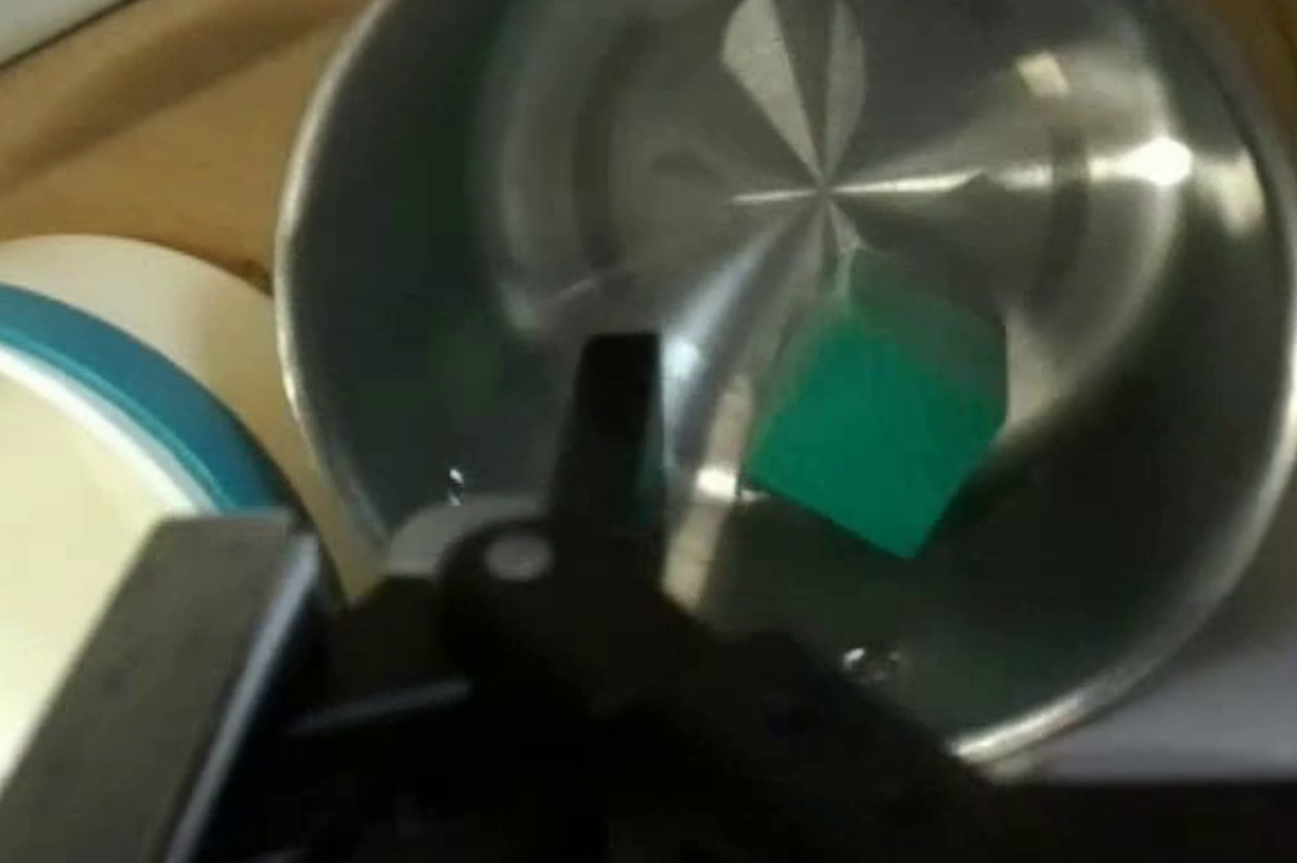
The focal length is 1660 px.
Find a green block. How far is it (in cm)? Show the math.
Position in the image: (880, 407)
Opposite edges: (828, 521), (950, 302)
Span in the image = sqrt((950 - 828)**2 + (521 - 302)**2) = 251 px
Real span ~ 3.7 cm
Distance from the camera = focal length * real span / span in the image = 1660 * 3.7 / 251 = 24.5 cm
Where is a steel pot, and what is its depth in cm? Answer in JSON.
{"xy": [597, 59], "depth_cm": 24.5}
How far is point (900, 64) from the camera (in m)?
0.242
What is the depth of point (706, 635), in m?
0.108
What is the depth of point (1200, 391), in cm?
22.4
